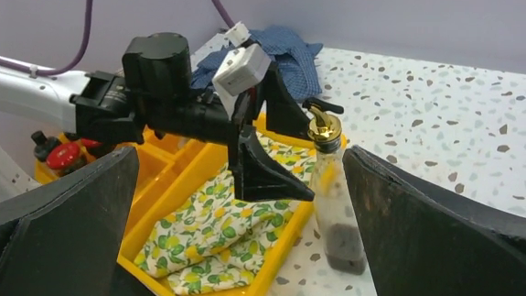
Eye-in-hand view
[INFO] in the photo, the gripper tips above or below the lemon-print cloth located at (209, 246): above
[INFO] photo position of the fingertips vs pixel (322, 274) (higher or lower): higher
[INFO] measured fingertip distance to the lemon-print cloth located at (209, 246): 0.449 metres
